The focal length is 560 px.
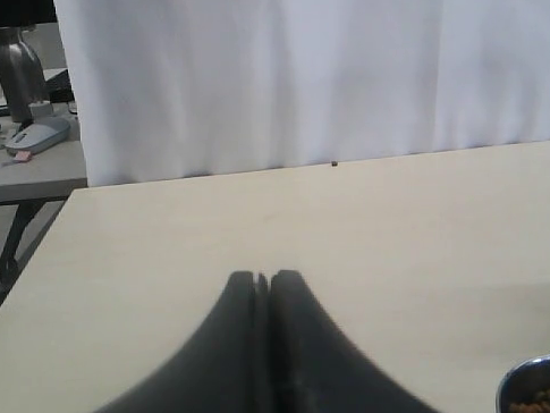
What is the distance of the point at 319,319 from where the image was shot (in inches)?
3.80

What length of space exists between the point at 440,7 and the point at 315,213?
0.265m

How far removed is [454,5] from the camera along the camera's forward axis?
60.7cm

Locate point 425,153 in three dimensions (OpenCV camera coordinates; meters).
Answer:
(0.187, -0.065, 0.692)

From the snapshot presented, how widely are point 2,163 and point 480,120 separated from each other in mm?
688

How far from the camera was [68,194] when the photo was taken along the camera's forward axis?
0.793 metres

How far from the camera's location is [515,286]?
0.452m

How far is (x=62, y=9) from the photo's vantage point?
0.584 m

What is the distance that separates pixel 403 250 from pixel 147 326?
23.3 cm

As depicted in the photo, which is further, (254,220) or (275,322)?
(254,220)

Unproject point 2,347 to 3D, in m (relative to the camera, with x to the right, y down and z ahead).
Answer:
(-0.214, 0.111, 0.447)

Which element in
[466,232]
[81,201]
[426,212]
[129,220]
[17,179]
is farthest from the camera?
[17,179]

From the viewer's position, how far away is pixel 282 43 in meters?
0.612

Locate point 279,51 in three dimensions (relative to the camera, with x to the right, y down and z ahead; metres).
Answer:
(0.005, -0.172, 0.616)

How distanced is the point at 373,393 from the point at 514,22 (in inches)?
25.43

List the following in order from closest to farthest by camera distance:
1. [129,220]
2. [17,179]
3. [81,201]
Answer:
[129,220] → [81,201] → [17,179]

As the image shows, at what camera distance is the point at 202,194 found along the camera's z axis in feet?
2.132

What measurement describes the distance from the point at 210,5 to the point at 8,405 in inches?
16.45

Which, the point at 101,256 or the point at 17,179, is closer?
the point at 101,256

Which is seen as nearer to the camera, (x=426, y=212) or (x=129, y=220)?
(x=426, y=212)

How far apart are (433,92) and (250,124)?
219mm

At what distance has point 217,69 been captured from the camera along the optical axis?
623mm

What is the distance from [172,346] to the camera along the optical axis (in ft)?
1.405
